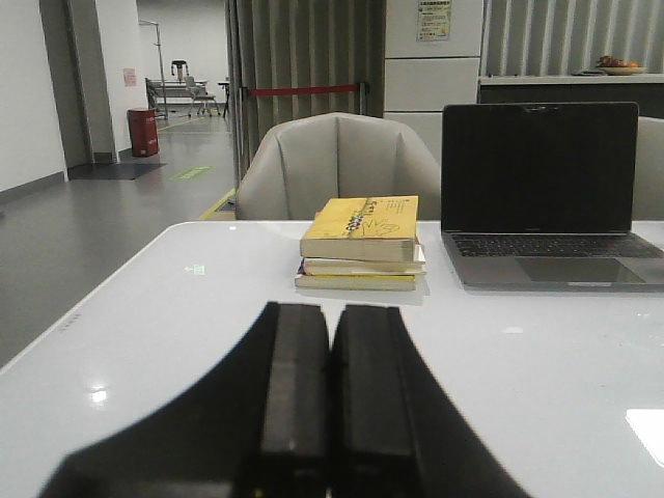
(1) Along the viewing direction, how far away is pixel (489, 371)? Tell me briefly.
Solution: The estimated depth of pixel (489, 371) from the camera is 18.5 inches.
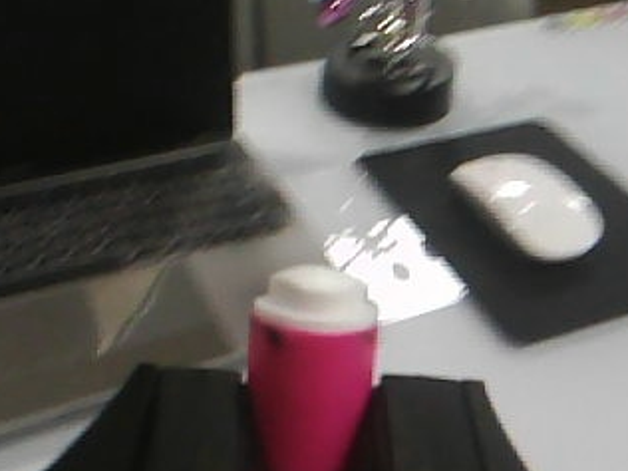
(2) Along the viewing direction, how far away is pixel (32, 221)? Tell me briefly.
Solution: The estimated depth of pixel (32, 221) from the camera is 23.4 inches.
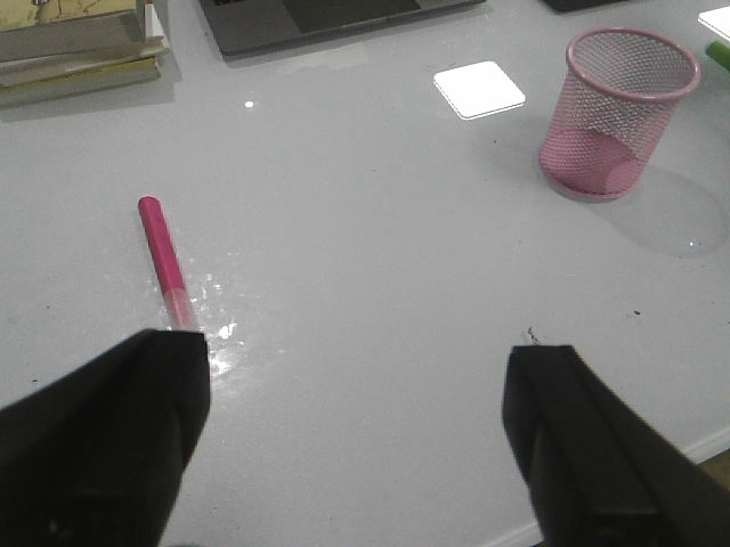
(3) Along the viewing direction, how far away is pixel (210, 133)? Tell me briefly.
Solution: The estimated depth of pixel (210, 133) from the camera is 19.5 inches.
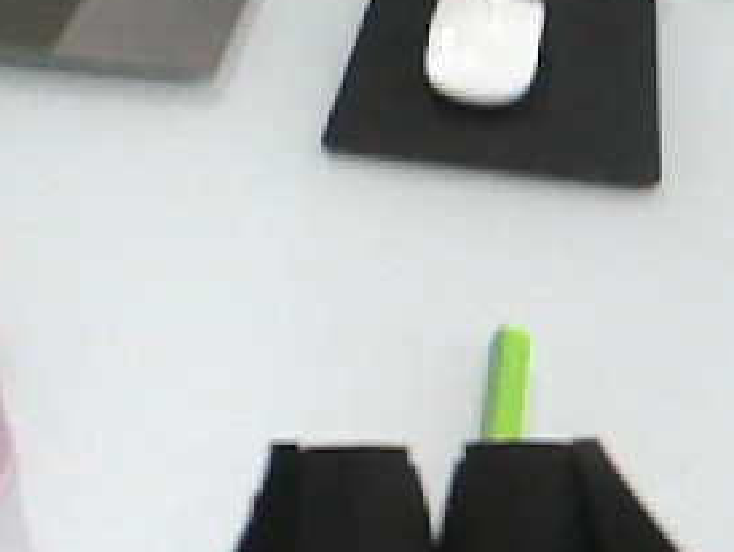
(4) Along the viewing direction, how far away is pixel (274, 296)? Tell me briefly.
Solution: The estimated depth of pixel (274, 296) from the camera is 21.7 inches.
